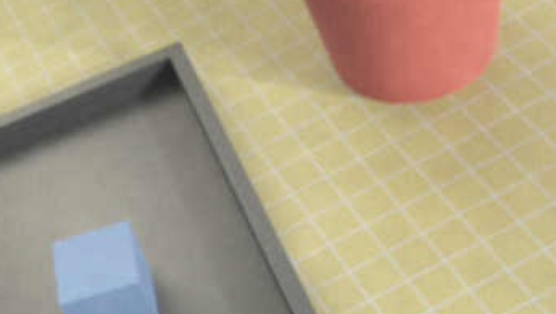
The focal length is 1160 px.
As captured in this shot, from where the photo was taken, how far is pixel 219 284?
385 millimetres

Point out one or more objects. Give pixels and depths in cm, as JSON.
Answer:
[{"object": "block", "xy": [105, 285], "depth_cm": 36.0}]

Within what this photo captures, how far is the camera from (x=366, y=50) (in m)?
0.41

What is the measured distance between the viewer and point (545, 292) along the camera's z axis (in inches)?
14.34

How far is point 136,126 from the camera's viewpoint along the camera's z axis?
1.455ft

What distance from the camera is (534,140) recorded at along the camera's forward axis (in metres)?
0.41

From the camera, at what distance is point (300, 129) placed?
1.409 ft

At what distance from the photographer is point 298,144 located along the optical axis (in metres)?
0.42
